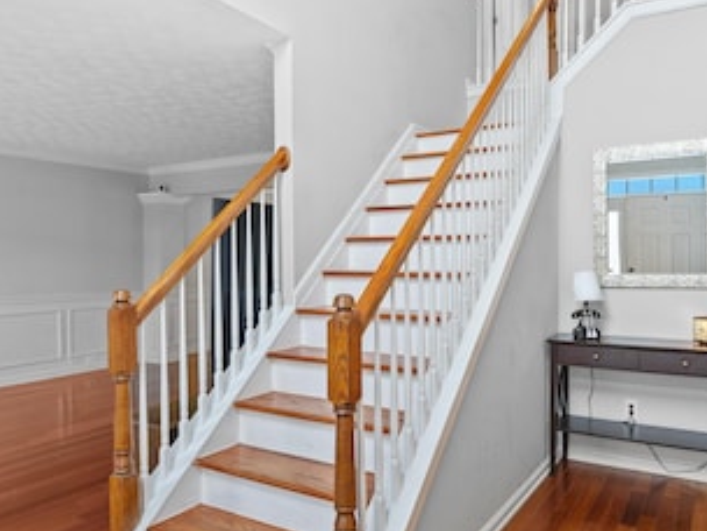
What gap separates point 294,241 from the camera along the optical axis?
3189mm

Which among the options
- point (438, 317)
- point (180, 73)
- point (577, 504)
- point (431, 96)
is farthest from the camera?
point (431, 96)

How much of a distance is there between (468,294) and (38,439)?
338 centimetres

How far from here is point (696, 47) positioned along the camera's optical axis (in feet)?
11.2

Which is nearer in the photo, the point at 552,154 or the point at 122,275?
the point at 552,154

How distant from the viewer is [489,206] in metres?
2.97

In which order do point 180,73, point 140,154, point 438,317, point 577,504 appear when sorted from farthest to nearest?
point 140,154
point 180,73
point 577,504
point 438,317

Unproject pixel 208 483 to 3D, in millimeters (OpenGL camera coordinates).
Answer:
(-590, -899, -2544)

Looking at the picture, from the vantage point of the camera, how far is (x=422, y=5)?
4363mm

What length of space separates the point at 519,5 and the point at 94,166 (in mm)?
4974

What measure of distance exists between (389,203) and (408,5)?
4.88 feet

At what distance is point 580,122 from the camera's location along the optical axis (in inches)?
149

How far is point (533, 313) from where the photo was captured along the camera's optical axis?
3.31 metres

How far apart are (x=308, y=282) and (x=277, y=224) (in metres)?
0.34

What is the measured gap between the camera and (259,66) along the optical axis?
11.8 ft

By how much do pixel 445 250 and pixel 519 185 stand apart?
1106 millimetres

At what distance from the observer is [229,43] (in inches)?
126

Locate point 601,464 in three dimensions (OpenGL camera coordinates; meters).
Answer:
(1.53, -1.22, -3.63)

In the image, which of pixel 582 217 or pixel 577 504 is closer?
pixel 577 504

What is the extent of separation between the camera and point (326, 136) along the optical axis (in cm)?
342

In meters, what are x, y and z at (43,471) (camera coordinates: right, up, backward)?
(-1.82, -1.22, -3.69)

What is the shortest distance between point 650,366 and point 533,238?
0.93 meters

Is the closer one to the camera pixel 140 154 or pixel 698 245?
pixel 698 245
